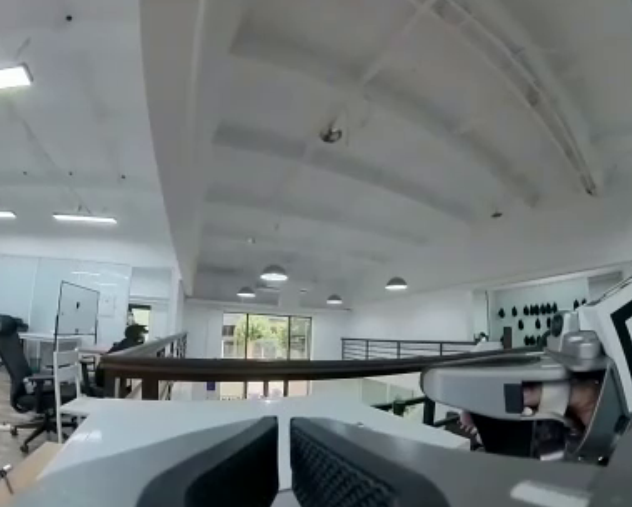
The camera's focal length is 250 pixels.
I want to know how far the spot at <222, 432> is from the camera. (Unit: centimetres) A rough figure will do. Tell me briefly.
About 7 centimetres.

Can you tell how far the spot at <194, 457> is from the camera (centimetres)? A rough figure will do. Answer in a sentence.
Its depth is about 6 centimetres.

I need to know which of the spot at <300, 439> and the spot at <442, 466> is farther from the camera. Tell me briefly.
The spot at <300, 439>.

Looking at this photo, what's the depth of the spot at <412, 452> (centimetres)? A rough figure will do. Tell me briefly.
Depth: 6 centimetres.

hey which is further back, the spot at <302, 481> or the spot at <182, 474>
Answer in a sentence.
That would be the spot at <302, 481>.

